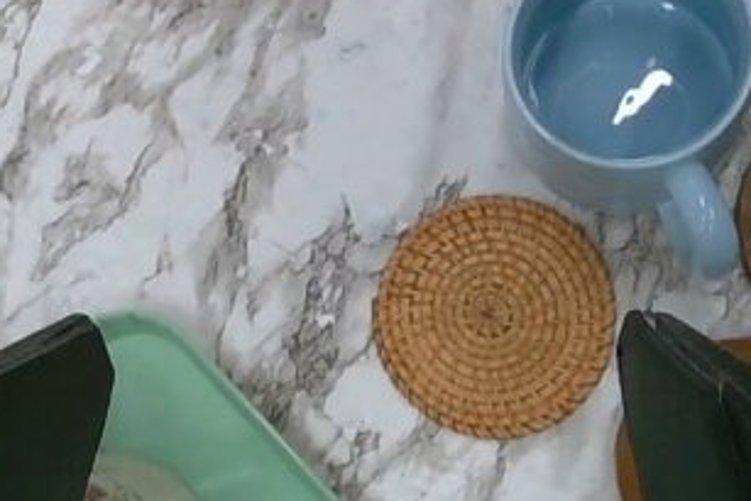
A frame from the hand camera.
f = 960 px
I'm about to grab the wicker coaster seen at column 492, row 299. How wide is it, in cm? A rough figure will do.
11 cm wide.
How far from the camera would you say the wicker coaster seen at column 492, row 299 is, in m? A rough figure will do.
The wicker coaster seen at column 492, row 299 sits about 0.43 m away.
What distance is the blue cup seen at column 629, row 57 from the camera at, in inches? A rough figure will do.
Estimated at 17 in.
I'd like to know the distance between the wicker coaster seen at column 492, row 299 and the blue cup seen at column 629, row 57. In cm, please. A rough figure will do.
12 cm or so.
